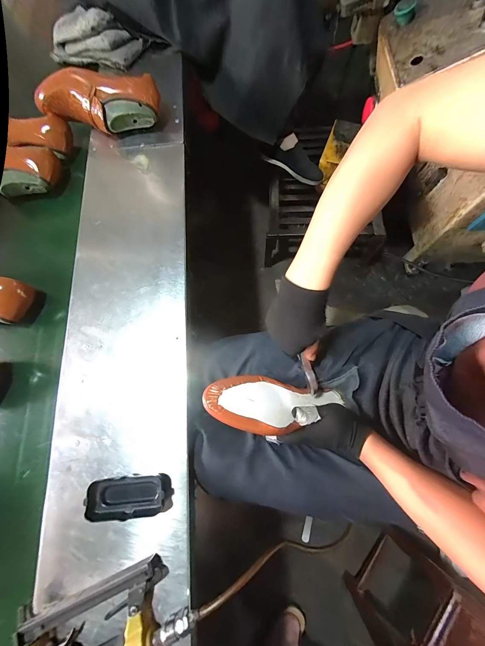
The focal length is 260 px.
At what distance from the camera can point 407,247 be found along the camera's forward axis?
45.23 inches

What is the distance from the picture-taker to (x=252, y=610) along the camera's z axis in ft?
2.908

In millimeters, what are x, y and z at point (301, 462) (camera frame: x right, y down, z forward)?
(94, 224, 410)

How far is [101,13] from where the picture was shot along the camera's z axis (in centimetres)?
61.7

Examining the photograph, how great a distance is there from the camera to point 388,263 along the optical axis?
1.197 metres

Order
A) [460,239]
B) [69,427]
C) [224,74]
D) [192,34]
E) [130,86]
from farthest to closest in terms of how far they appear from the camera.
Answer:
[460,239]
[224,74]
[192,34]
[130,86]
[69,427]

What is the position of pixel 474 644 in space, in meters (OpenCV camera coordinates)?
(0.502, 0.695, 0.552)

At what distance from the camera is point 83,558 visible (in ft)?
1.222

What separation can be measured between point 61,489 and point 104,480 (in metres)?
0.076

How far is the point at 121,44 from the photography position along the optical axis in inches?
25.31

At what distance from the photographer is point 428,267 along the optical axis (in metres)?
1.143

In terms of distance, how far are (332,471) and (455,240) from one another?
1060mm

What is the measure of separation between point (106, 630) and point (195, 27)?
1.194 metres

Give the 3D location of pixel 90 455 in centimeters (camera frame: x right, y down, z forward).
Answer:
(-24.4, 21.2, 40.9)

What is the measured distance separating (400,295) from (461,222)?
41.9cm

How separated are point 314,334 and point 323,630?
119.7 cm

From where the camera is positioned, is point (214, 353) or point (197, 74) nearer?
point (214, 353)

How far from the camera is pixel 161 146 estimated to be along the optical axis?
22.74 inches

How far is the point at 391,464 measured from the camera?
368 millimetres

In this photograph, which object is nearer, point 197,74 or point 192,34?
point 192,34

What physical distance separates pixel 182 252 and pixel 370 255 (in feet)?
3.308

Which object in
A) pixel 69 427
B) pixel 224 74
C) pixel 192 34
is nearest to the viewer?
pixel 69 427
